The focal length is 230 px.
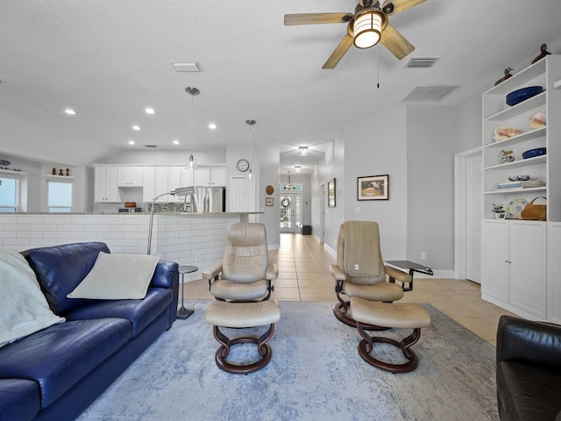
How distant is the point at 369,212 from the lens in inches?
164

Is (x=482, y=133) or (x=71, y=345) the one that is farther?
(x=482, y=133)

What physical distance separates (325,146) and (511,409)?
19.9ft

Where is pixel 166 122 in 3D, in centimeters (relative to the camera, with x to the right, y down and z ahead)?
(-230, -177, 455)

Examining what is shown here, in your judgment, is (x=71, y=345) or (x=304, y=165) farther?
(x=304, y=165)

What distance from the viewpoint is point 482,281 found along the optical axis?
298 cm

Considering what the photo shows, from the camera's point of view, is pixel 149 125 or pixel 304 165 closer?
pixel 149 125

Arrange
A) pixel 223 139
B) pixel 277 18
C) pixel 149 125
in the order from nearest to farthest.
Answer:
pixel 277 18, pixel 149 125, pixel 223 139

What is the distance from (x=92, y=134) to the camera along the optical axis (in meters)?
5.24

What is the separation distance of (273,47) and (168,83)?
1642mm

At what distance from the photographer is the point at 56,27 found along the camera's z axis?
2.15 m

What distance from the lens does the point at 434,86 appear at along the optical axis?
3193 millimetres

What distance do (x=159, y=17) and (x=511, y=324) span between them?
3370mm

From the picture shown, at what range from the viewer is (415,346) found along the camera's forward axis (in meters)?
1.94

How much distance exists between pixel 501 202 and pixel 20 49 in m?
5.99

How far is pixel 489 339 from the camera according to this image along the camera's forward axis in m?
2.05

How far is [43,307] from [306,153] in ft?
20.8

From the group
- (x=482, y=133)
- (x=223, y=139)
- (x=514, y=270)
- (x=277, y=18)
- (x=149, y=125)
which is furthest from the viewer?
(x=223, y=139)

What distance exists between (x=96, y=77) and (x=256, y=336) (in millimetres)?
3753

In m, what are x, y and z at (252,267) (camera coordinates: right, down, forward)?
(-0.32, 0.64, 2.57)

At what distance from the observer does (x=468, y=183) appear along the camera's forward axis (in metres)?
3.65

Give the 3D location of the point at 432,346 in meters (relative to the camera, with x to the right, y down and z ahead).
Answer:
(1.31, 1.16, 1.94)

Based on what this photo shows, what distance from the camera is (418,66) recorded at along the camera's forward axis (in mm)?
2752
